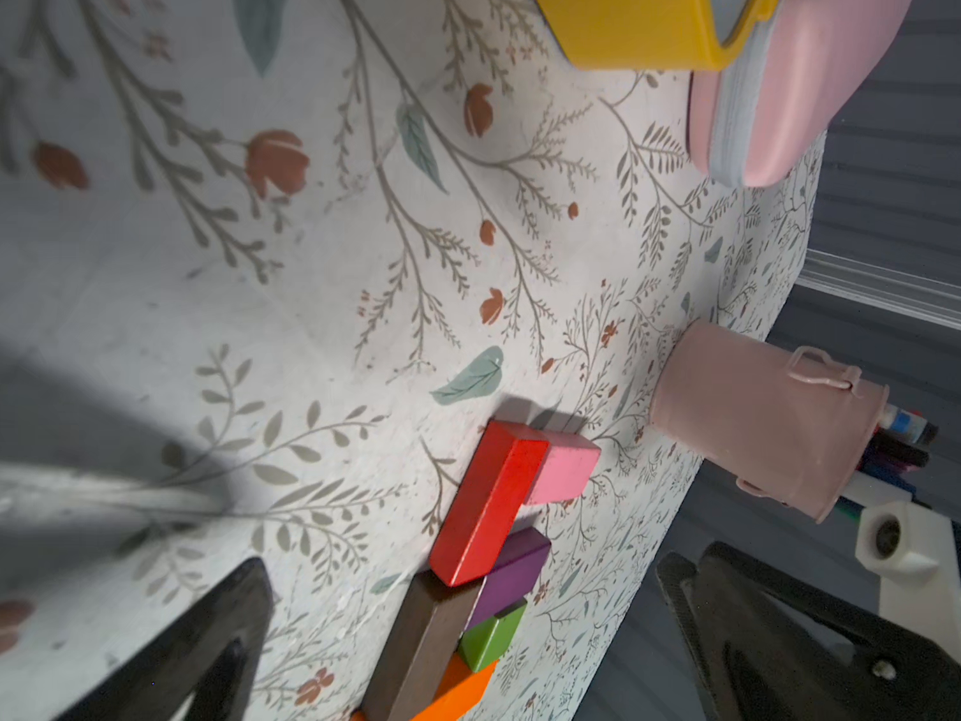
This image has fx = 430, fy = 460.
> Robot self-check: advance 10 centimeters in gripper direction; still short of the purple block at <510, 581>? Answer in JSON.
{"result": false}
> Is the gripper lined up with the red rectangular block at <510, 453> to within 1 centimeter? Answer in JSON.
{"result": false}
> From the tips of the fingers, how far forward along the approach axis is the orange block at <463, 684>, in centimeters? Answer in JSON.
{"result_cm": 5.2}
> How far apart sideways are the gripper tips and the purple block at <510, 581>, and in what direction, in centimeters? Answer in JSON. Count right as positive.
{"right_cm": 1.1}
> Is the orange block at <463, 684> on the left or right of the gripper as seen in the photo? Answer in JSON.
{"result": "left"}
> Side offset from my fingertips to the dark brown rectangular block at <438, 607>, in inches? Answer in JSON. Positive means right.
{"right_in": -0.7}
